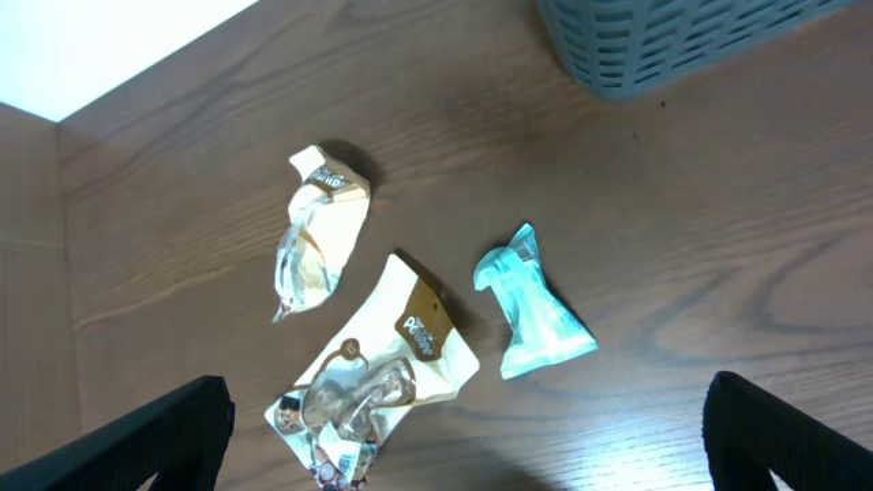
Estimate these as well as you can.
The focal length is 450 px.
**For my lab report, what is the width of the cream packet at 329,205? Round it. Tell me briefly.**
Close to 0.07m.

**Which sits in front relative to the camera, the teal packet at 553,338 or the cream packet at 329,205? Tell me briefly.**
The closer one is the teal packet.

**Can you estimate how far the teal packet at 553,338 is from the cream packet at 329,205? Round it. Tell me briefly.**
About 0.26m, straight-line.

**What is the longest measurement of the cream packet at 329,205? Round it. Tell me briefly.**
It's 0.16m long.

